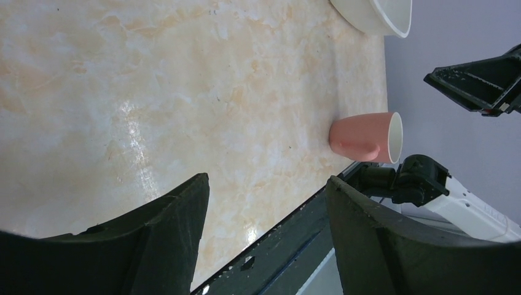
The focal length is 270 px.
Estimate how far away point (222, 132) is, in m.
0.28
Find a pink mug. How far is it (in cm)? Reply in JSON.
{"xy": [366, 135], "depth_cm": 40.6}
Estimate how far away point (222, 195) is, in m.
0.28
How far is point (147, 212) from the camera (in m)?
0.09
